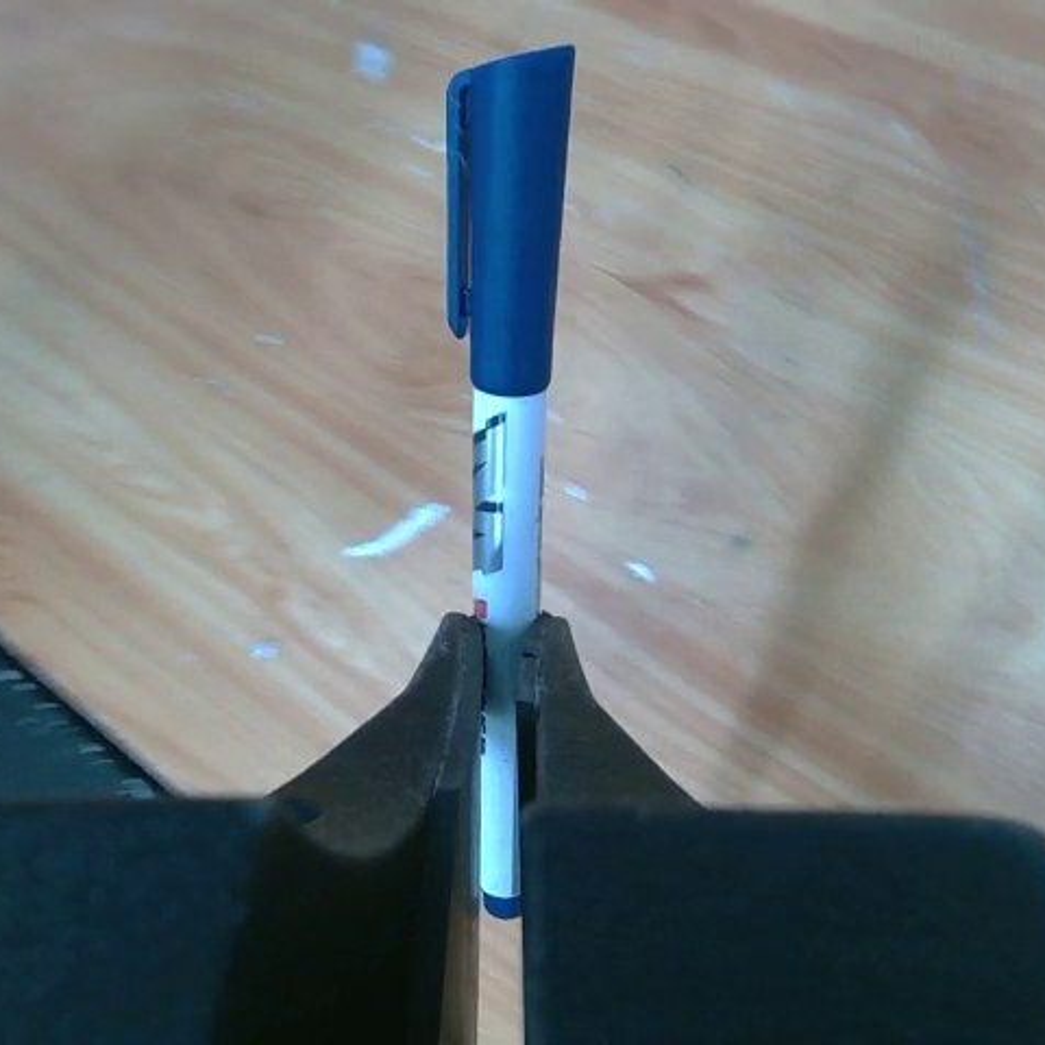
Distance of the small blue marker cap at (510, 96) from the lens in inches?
4.1 inches.
